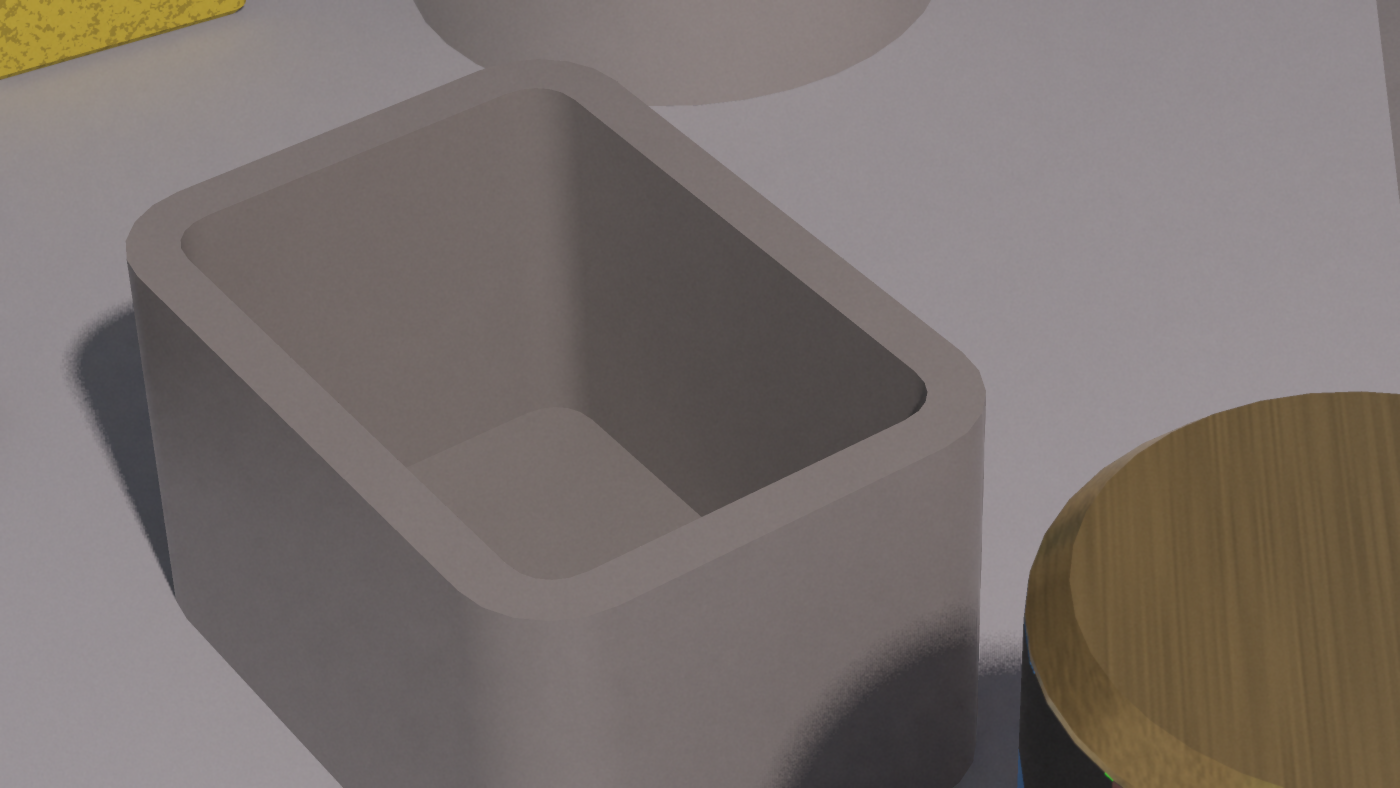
- Depth reading at the bin seen at (569, 440)?
A. 56.4 cm
B. 117.1 cm
- A
- What is the distance between the bin seen at (569, 440) and the surface at (210, 411), measured point to point?
A. 1.8 cm
B. 16.6 cm
C. 3.7 cm
D. 7.8 cm
- D
- In the actual world, the surface at (547, 163) is how far from the surface at (861, 693)?
A. 9.9 cm
B. 17.4 cm
C. 30.7 cm
- A
- How far does the surface at (1247, 388) lie from the point of view of this shot?
A. 28.3 cm
B. 57.5 cm
C. 116.9 cm
D. 13.9 cm
- B
- Compared with the surface at (536, 693), is the surface at (380, 218) closer to the camera?
A. Yes
B. No
- B
